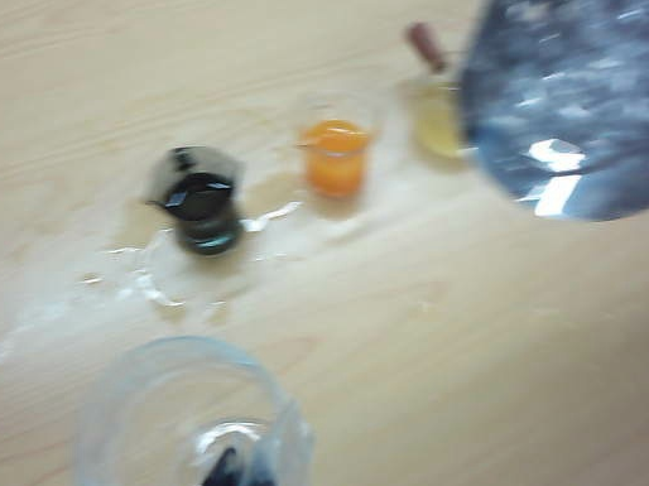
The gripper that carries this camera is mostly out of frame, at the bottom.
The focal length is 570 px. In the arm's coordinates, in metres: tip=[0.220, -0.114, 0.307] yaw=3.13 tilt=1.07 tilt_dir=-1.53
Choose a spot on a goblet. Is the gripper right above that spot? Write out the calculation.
Goblet: at (135, 431)
Going straight down, the gripper lands: below the image
Error right in the image ≈ -0.113 m
Error up in the image ≈ 0.073 m
Image right, in the arm's axes = (cos(yaw), sin(yaw)) = (cos(3.13), sin(3.13)) = (-1.000, 0.012)
Image up, in the arm's axes = (-sin(yaw), cos(yaw)) = (-0.012, -1.000)
Move = error right * image right + error up * image up = -0.113 * (-1.000, 0.012) + 0.073 * (-0.012, -1.000) = (0.112, -0.074) m
New position = tip + move = (0.220, -0.114) + (0.112, -0.074) = (0.332, -0.188) m
Distance to move = sqrt(0.112^2 + (-0.074)^2) = 0.134 m
Lined up (within 0.02 m)? 0.134 >= 0.02, so no
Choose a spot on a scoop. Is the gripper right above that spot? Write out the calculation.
Scoop: at (590, 77)
Going straight down, the gripper lands: below the image
Error right in the image ≈ 0.118 m
Error up in the image ≈ 0.161 m
Image right, in the arm's axes = (cos(yaw), sin(yaw)) = (cos(3.13), sin(3.13)) = (-1.000, 0.012)
Image up, in the arm's axes = (-sin(yaw), cos(yaw)) = (-0.012, -1.000)
Move = error right * image right + error up * image up = 0.118 * (-1.000, 0.012) + 0.161 * (-0.012, -1.000) = (-0.120, -0.160) m
New position = tip + move = (0.220, -0.114) + (-0.120, -0.160) = (0.100, -0.274) m
Distance to move = sqrt((-0.120)^2 + (-0.160)^2) = 0.200 m
Lined up (within 0.02 m)? 0.200 >= 0.02, so no
